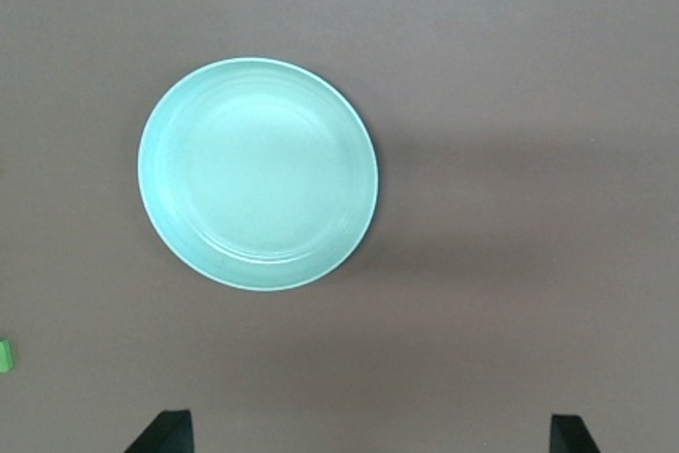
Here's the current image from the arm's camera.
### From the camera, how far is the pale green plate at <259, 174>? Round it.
roughly 53 cm

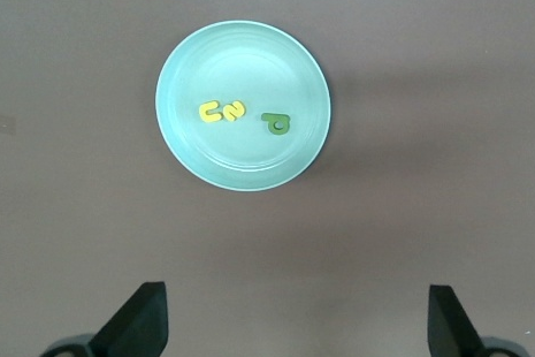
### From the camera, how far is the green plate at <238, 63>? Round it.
roughly 51 cm

